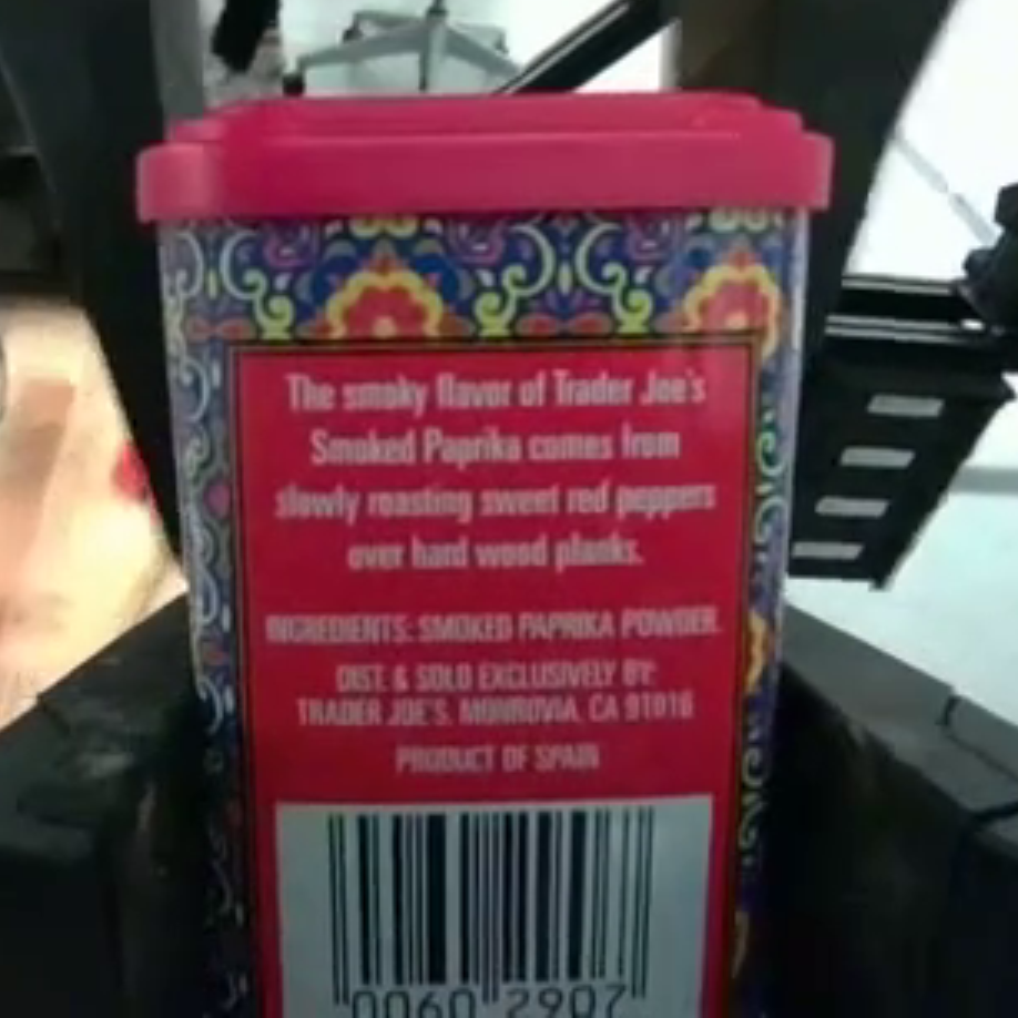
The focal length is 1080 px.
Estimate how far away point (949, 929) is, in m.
0.06
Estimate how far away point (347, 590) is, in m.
0.07
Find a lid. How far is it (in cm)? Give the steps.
Position in the image: (454, 154)
Endpoints: (140, 161), (829, 148)
Apparent size = sqrt((829 - 140)^2 + (161 - 148)^2) = 689 px
Actual size ≈ 4.2 cm
Depth = focal length * actual size / apparent size = 1080 * 4.2 / 689 = 6.6 cm
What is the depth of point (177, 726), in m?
0.07
